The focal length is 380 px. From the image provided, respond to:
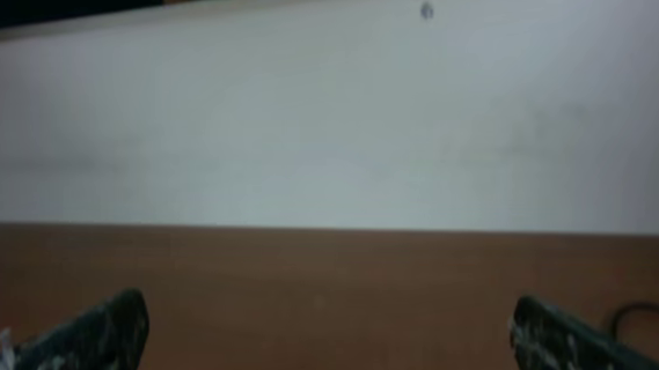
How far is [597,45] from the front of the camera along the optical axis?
475mm

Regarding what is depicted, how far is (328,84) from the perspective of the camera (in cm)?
57.2

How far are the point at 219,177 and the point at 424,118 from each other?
1.202ft

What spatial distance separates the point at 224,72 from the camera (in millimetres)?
603

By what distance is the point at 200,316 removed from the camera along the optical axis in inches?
18.08

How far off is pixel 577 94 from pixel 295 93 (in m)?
0.398

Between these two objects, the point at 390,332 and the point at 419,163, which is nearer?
the point at 390,332

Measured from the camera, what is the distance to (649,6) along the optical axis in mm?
449

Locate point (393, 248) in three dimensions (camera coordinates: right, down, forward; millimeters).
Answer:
(97, 95, 572)

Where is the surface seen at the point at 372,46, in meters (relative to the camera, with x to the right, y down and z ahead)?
(0.062, -0.200, 0.538)

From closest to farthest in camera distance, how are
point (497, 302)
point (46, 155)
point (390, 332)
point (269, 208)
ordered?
1. point (390, 332)
2. point (497, 302)
3. point (269, 208)
4. point (46, 155)

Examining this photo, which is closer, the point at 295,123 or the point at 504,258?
the point at 504,258

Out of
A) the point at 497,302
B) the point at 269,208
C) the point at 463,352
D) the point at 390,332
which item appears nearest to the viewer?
the point at 463,352

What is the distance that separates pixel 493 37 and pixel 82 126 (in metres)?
0.719

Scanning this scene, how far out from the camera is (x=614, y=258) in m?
0.492

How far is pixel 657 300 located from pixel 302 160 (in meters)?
0.488

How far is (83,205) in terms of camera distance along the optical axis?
76.7 cm

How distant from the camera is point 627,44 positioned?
46.7cm

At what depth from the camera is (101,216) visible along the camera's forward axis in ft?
2.516

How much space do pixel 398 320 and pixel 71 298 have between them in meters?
0.444

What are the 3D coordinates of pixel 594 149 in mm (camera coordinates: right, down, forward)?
(371, -50, 518)

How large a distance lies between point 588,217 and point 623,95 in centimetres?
18.0
